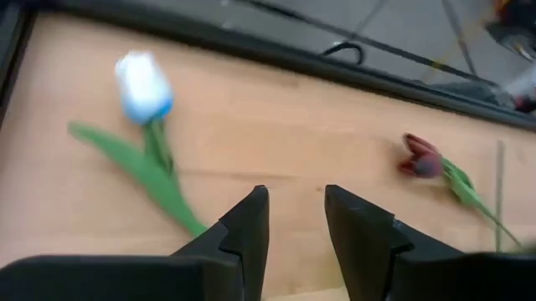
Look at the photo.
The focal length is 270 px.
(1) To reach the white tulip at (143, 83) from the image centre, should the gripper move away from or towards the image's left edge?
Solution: Towards
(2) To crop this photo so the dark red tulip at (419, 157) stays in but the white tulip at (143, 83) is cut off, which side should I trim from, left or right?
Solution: Left
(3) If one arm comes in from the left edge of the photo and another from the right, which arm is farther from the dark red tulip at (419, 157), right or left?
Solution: Left
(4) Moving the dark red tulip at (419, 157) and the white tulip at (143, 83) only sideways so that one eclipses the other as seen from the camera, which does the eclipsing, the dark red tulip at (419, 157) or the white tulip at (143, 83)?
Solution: The white tulip
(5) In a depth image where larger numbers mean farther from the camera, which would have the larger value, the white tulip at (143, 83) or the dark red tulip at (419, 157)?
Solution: The dark red tulip
